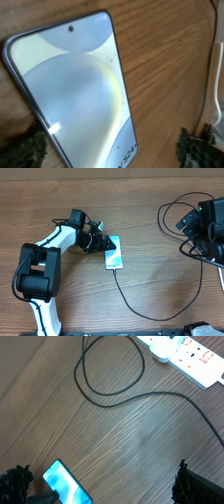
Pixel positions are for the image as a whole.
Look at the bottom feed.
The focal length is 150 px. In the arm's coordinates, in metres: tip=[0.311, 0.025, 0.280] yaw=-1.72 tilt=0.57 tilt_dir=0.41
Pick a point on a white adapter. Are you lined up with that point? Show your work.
White adapter: at (161, 347)
Where the gripper would land: (142, 439)
Error right in the image: about 0.044 m
Error up in the image: about 0.200 m
Image right, in the arm's axes = (cos(yaw), sin(yaw)) = (cos(-1.72), sin(-1.72)) = (-0.149, -0.989)
Image up, in the arm's axes = (-sin(yaw), cos(yaw)) = (0.989, -0.149)
Move = error right * image right + error up * image up = 0.044 * (-0.149, -0.989) + 0.200 * (0.989, -0.149) = (0.191, -0.073) m
Goal = tip + move = (0.311, 0.025) + (0.191, -0.073) = (0.502, -0.048) m
Distance to move = sqrt(0.191^2 + (-0.073)^2) = 0.204 m
Lined up (within 0.02 m)? 0.204 >= 0.02, so no
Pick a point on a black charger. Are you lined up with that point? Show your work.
Black charger: at (161, 393)
Where the gripper would land: (142, 439)
Error right in the image: about 0.044 m
Error up in the image: about 0.111 m
Image right, in the arm's axes = (cos(yaw), sin(yaw)) = (cos(-1.72), sin(-1.72)) = (-0.149, -0.989)
Image up, in the arm's axes = (-sin(yaw), cos(yaw)) = (0.989, -0.149)
Move = error right * image right + error up * image up = 0.044 * (-0.149, -0.989) + 0.111 * (0.989, -0.149) = (0.103, -0.060) m
Goal = tip + move = (0.311, 0.025) + (0.103, -0.060) = (0.414, -0.035) m
Distance to move = sqrt(0.103^2 + (-0.060)^2) = 0.119 m
Lined up (within 0.02 m)? 0.119 >= 0.02, so no
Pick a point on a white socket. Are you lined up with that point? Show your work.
White socket: at (193, 357)
Where the gripper would land: (142, 439)
Error right in the image: about 0.110 m
Error up in the image: about 0.181 m
Image right, in the arm's axes = (cos(yaw), sin(yaw)) = (cos(-1.72), sin(-1.72)) = (-0.149, -0.989)
Image up, in the arm's axes = (-sin(yaw), cos(yaw)) = (0.989, -0.149)
Move = error right * image right + error up * image up = 0.110 * (-0.149, -0.989) + 0.181 * (0.989, -0.149) = (0.163, -0.136) m
Goal = tip + move = (0.311, 0.025) + (0.163, -0.136) = (0.474, -0.111) m
Distance to move = sqrt(0.163^2 + (-0.136)^2) = 0.212 m
Lined up (within 0.02 m)? 0.212 >= 0.02, so no
